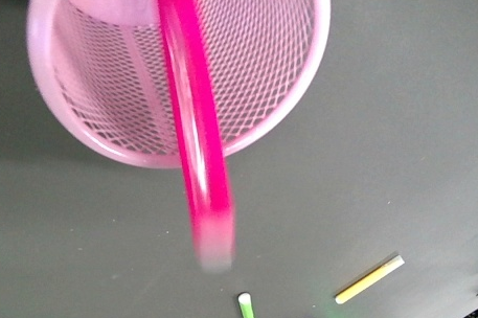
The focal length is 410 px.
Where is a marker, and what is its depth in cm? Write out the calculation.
Pixel: (199, 133)
Opposite edges: (174, 115), (215, 109)
Apparent size = √((215 − 174)² + (115 − 109)²) = 41 px
Physical size ≈ 1.2 cm
Distance from the camera = focal length × physical size ÷ apparent size = 410 × 1.2 ÷ 41 = 12.0 cm
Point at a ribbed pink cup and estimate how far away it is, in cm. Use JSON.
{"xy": [273, 92], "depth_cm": 14.9}
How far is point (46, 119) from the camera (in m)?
0.22
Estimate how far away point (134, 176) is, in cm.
27.8
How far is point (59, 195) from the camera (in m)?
0.26
